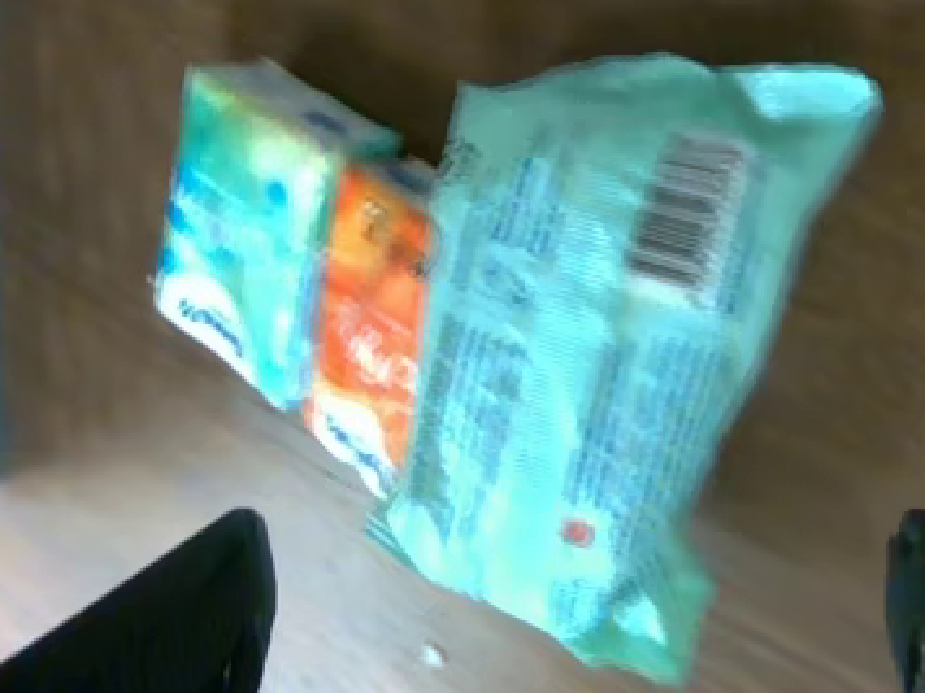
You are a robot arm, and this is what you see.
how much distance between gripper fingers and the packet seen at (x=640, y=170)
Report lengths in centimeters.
6.6 cm.
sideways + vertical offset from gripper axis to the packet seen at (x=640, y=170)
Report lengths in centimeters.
1.2 cm to the right, then 2.5 cm up.
